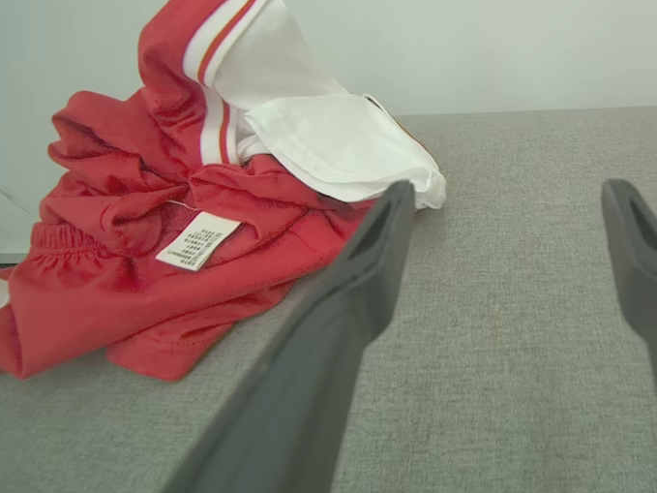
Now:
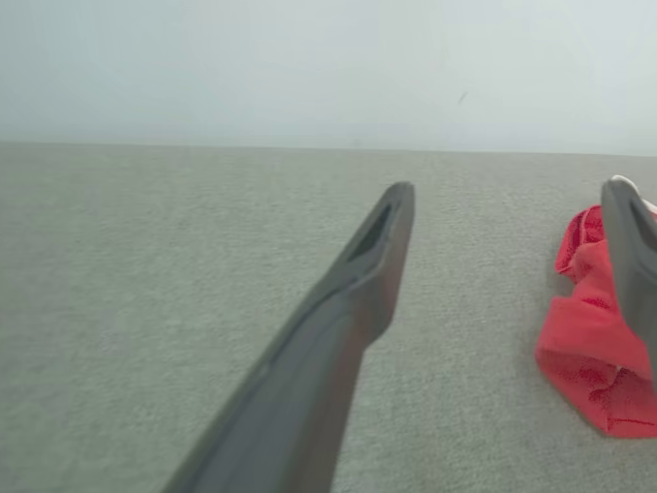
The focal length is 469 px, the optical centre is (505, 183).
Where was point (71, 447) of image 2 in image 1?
[502, 264]
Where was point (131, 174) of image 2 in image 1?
[465, 124]
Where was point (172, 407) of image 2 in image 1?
[556, 247]
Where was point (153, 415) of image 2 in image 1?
[546, 250]
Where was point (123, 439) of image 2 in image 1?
[532, 262]
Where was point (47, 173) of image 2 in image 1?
[412, 126]
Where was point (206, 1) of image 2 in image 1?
[486, 0]
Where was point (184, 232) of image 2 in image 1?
[519, 154]
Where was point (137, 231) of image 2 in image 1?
[488, 154]
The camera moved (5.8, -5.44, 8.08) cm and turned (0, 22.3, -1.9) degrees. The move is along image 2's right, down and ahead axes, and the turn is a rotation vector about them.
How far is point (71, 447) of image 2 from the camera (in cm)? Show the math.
Match in image 1: (502, 264)
Lens distortion: too large to triangulate
Depth by eye ≈ 16.4 cm
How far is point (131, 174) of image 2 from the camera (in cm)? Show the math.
Match in image 1: (465, 124)
Lens distortion: too large to triangulate
Depth by eye ≈ 31.4 cm
